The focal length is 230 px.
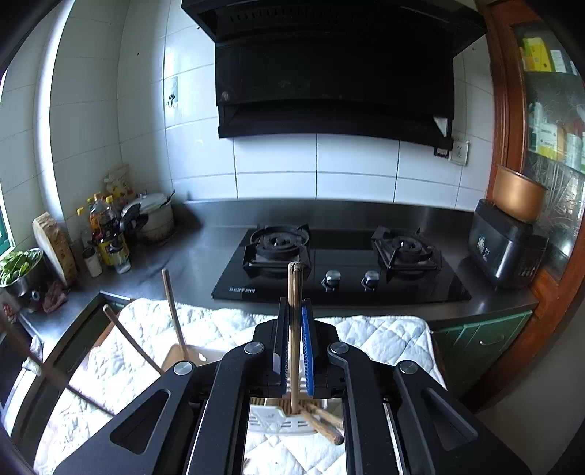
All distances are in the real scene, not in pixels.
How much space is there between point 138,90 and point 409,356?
1.394 metres

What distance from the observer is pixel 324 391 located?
6.5 cm

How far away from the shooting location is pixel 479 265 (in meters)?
0.585

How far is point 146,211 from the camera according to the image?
74.4cm

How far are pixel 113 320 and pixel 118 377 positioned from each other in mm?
304

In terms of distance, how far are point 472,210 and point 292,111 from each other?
916mm

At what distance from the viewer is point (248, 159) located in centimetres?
83.8

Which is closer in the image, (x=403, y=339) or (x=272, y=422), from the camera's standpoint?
(x=272, y=422)

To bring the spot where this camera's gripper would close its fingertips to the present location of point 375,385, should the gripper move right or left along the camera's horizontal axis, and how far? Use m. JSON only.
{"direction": "right", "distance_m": 0.025}

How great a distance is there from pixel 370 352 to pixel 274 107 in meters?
0.783

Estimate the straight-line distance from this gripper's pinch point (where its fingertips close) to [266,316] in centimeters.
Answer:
37.6

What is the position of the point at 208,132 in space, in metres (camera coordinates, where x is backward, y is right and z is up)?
(-0.788, -0.340, 0.476)

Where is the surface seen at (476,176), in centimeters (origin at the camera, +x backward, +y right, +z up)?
(-73.0, 84.2, 33.2)

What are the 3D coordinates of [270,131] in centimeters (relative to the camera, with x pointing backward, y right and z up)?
(-71.7, -7.5, 41.3)

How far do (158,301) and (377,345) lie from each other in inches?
20.76

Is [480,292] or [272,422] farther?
[480,292]

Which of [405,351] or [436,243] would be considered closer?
[405,351]

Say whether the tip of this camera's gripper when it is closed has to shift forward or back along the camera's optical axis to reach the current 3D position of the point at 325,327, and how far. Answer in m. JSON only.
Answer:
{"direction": "back", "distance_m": 0.032}

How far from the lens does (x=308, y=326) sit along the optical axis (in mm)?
95

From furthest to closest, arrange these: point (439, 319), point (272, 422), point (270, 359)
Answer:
point (439, 319) → point (272, 422) → point (270, 359)

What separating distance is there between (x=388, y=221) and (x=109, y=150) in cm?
135.5

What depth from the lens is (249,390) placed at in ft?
0.208

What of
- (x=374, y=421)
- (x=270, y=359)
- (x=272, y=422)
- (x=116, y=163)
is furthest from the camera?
(x=116, y=163)

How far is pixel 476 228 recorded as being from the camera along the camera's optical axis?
596 mm

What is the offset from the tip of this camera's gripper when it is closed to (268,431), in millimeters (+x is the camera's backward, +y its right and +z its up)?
(-114, -34, -225)

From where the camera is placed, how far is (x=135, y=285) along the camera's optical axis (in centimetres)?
59.5

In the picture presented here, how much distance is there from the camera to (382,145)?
2.468 feet
